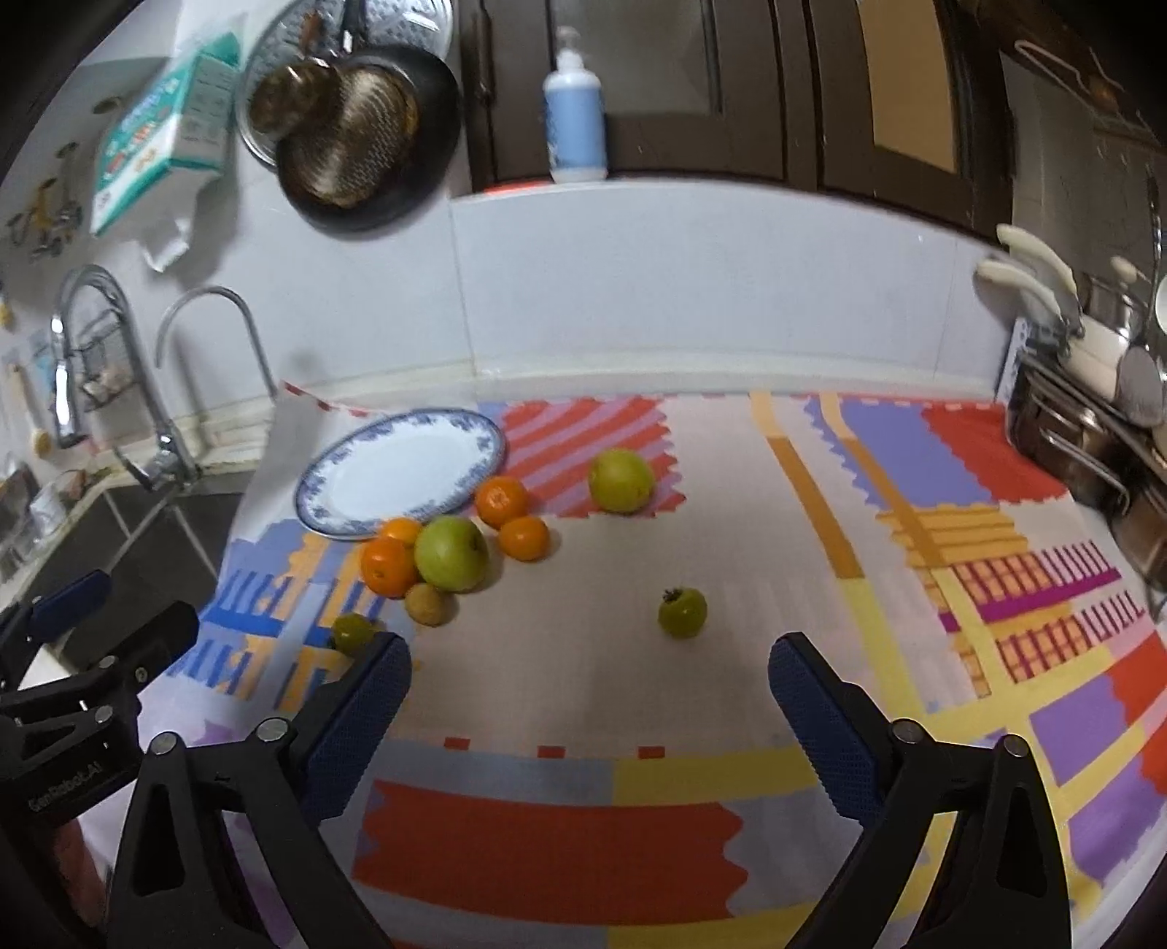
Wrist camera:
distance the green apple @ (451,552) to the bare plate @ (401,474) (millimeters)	183
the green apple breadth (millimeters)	50
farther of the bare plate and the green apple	bare plate
